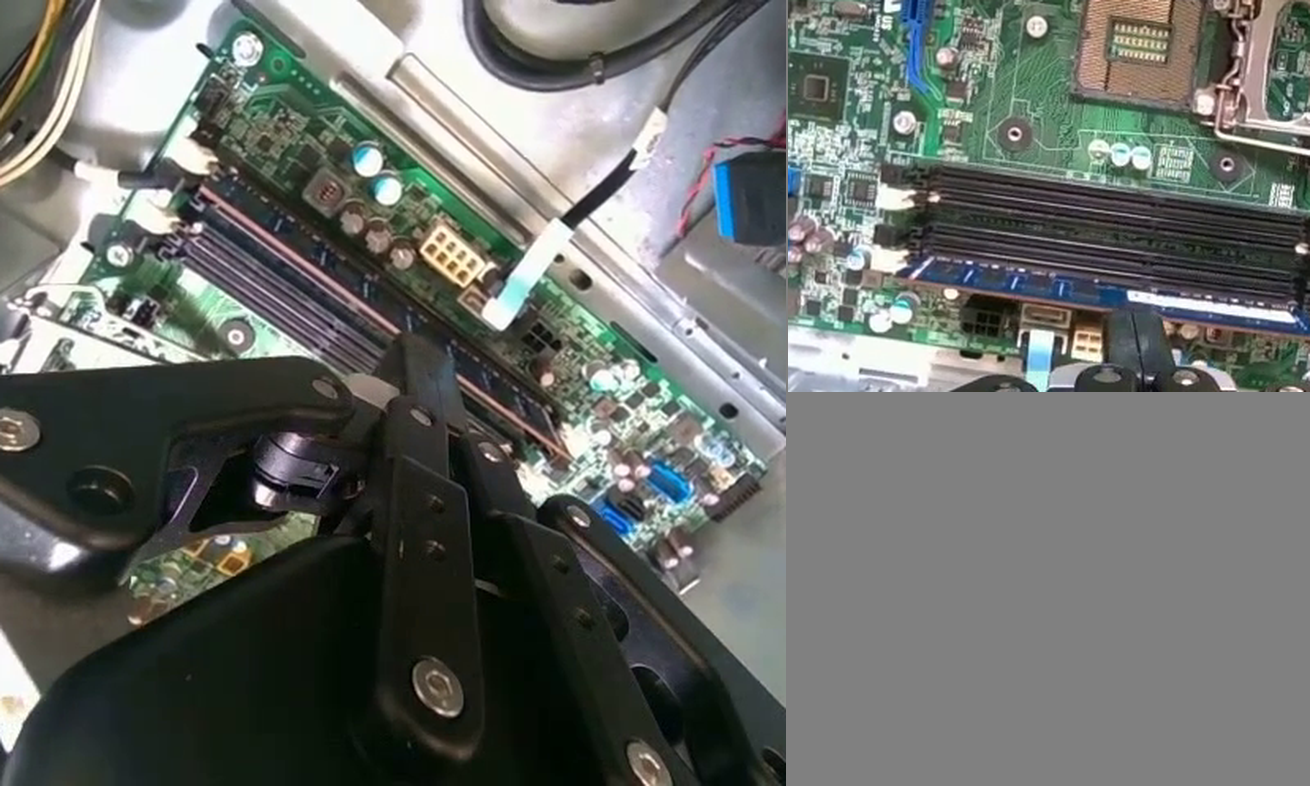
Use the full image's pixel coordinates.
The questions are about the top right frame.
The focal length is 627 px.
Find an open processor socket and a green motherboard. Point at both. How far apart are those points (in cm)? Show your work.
Open processor socket: at (1135, 43), depth ≈ 21.7 cm
Green motherboard: at (1010, 90), depth ≈ 22.0 cm
Difference across the image ≈ 4.7 cm
Depth difference = 22.0 - 21.7 = 0.3 cm
Distance = √(difference across the image² + depth difference²) = √(4.7² + 0.3²) = 4.7 cm
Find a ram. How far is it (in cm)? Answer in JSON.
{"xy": [994, 278], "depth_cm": 20.5}
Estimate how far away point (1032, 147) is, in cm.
22.1
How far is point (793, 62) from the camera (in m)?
0.218
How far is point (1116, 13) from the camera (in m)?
0.216
